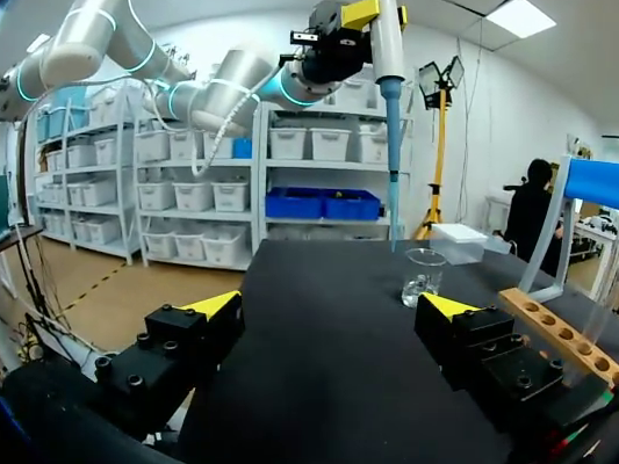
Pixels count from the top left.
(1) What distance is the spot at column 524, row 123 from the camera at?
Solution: About 2.00 meters.
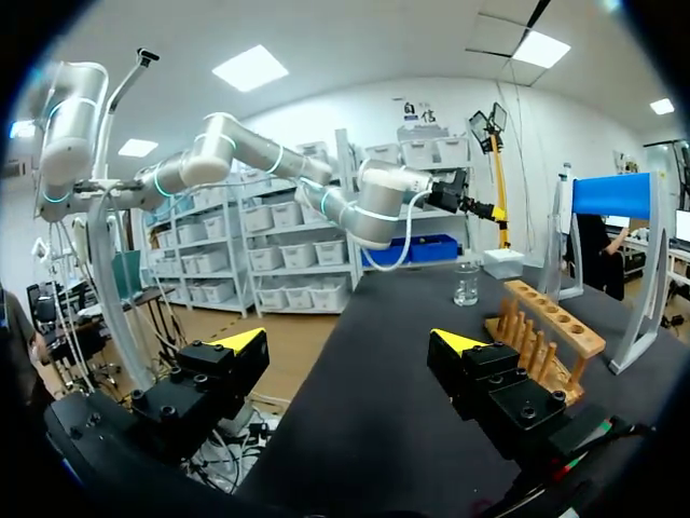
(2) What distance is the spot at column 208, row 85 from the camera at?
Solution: About 1.64 meters.
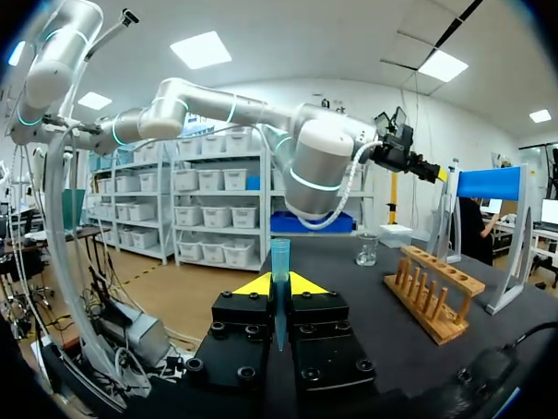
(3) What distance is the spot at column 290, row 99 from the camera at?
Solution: About 2.40 meters.
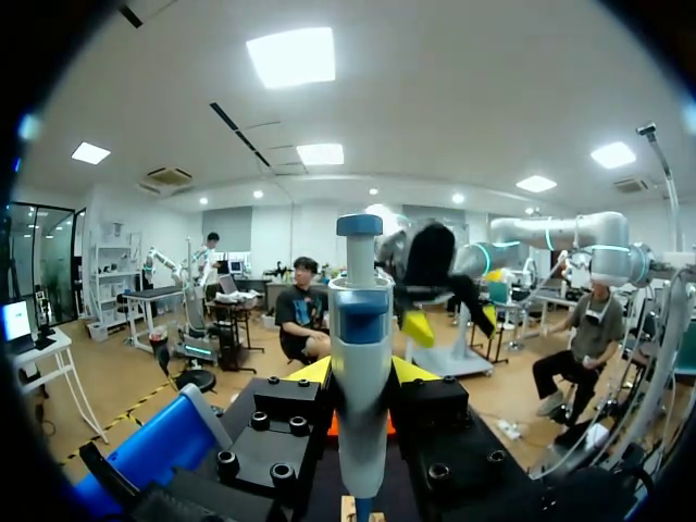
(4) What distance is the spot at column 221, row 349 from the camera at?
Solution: About 2.12 meters.
